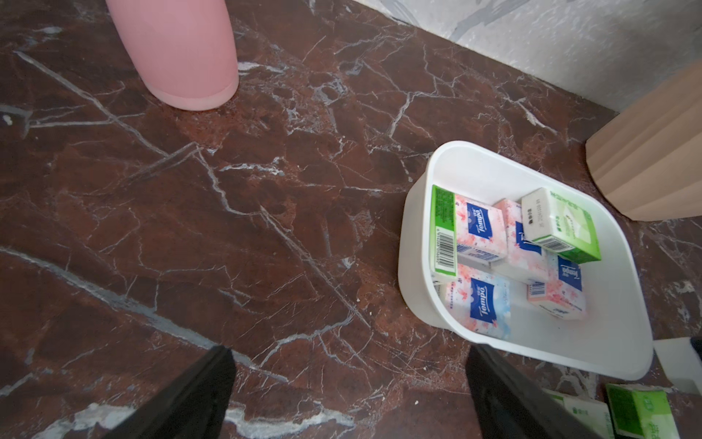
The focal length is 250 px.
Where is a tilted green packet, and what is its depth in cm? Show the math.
Location: (559, 224)
Endpoints: (550, 251), (573, 203)
Apparent size = sqrt((573 - 550)**2 + (251 - 203)**2) = 53 px
Real size ~ 5.6 cm
Distance from the camera = focal length * real size / apparent size = 250 * 5.6 / 53 = 26.4 cm
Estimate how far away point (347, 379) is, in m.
0.197
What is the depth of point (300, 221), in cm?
22.7
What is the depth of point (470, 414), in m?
0.217
